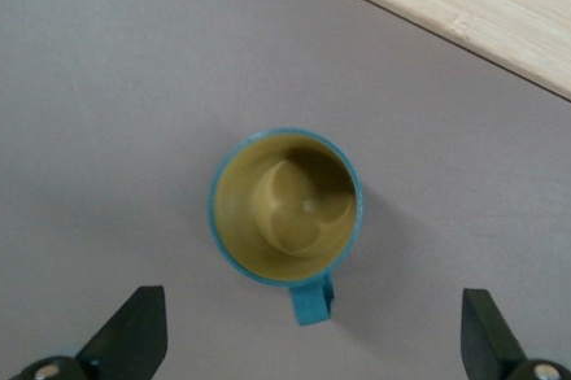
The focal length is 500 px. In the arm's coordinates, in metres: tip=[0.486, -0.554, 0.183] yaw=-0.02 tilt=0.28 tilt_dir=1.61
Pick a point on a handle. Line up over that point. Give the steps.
Handle: pixel (313, 296)
Going straight down, the gripper lands at: (337, 268)
Error right in the image ~ -0.010 m
Error up in the image ~ -0.007 m
Image right, in the arm's axes = (cos(yaw), sin(yaw)) = (cos(-0.02), sin(-0.02)) = (1.000, -0.020)
Image up, in the arm's axes = (-sin(yaw), cos(yaw)) = (0.020, 1.000)
Move = error right * image right + error up * image up = -0.010 * (1.000, -0.020) + (-0.007) * (0.020, 1.000) = (-0.010, -0.007) m
Target = tip + move = (0.486, -0.554) + (-0.010, -0.007) = (0.476, -0.561) m
Length of the move = sqrt((-0.010)**2 + (-0.007)**2) = 0.012 m
Lined up before moving (within 0.02 m)? 0.012 < 0.02, so yes
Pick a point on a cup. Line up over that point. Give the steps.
Cup: pixel (284, 199)
Going straight down, the gripper lands at: (337, 268)
Error right in the image ~ -0.037 m
Error up in the image ~ 0.049 m
Image right, in the arm's axes = (cos(yaw), sin(yaw)) = (cos(-0.02), sin(-0.02)) = (1.000, -0.020)
Image up, in the arm's axes = (-sin(yaw), cos(yaw)) = (0.020, 1.000)
Move = error right * image right + error up * image up = -0.037 * (1.000, -0.020) + 0.049 * (0.020, 1.000) = (-0.036, 0.050) m
Target = tip + move = (0.486, -0.554) + (-0.036, 0.050) = (0.450, -0.504) m
Length of the move = sqrt((-0.036)**2 + 0.050**2) = 0.062 m
Lined up before moving (within 0.02 m)? 0.062 >= 0.02, so no
